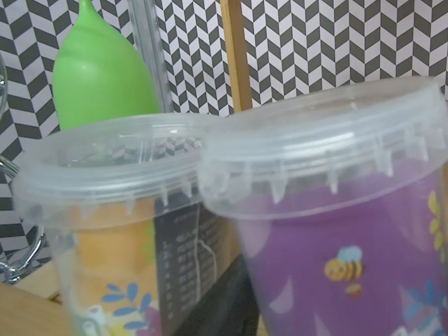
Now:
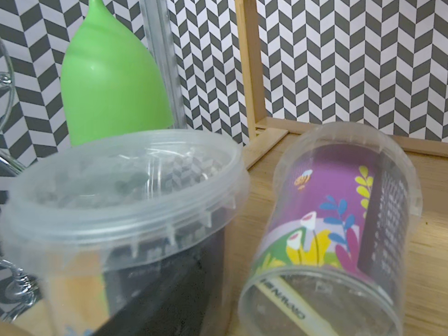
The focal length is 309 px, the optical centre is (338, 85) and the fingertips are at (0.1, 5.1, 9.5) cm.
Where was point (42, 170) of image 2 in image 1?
[46, 147]
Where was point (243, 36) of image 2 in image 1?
[229, 38]
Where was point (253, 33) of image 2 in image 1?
[239, 35]
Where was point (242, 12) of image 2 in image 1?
[227, 14]
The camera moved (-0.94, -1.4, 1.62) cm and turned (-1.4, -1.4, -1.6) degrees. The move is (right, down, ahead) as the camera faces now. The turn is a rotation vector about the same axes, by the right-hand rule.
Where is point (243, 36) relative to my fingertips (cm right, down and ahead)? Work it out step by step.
Match in image 1: (229, 38)
Lens distortion: small
Without the rotation = (229, 38) rotated by (1.4, 1.4, 1.6) degrees = (238, 28)
Disparity in y = 28 - 36 = -8 px, too small to triangulate
Estimated depth ≈ 26.7 cm
Right of the camera ≈ -8.2 cm
Down from the camera ≈ -4.0 cm
Offset = (right, down, depth) - fingertips = (-8.2, -4.0, 26.7) - (0.1, 5.1, 9.5) = (-8.3, -9.1, 17.2) cm
Would the fingertips close on that exact spot? no
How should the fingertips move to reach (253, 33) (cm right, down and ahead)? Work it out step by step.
Match in image 1: (239, 35)
Lens distortion: small
Without the rotation = (239, 35) rotated by (1.4, 1.4, 1.6) degrees = (248, 25)
Disparity in y = 25 - 33 = -8 px, too small to triangulate
Estimated depth ≈ 27.2 cm
Right of the camera ≈ -7.5 cm
Down from the camera ≈ -4.3 cm
Offset = (right, down, depth) - fingertips = (-7.5, -4.3, 27.2) - (0.1, 5.1, 9.5) = (-7.6, -9.4, 17.7) cm
Would the fingertips close on that exact spot? no
